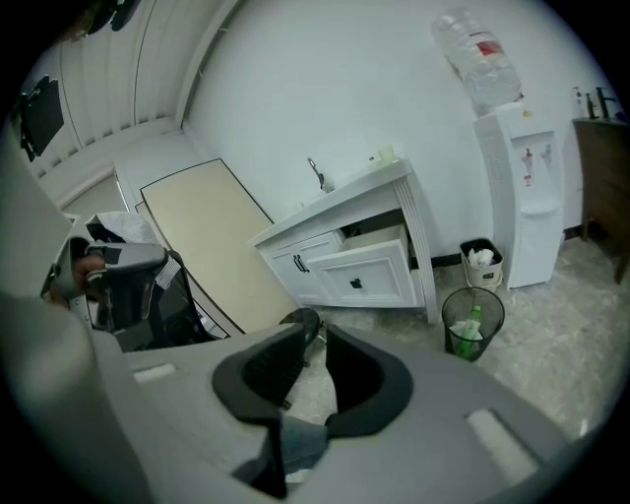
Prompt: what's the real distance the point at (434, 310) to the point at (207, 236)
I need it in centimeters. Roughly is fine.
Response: ~160 centimeters.

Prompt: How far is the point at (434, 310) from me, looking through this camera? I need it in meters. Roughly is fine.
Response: ~0.57 meters.

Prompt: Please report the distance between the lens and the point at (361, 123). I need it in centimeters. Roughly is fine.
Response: ~66 centimeters.

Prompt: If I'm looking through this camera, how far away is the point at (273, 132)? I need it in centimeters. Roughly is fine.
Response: ~93 centimeters.

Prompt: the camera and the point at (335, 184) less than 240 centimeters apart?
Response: Yes.

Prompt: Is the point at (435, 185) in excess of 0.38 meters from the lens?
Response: Yes.

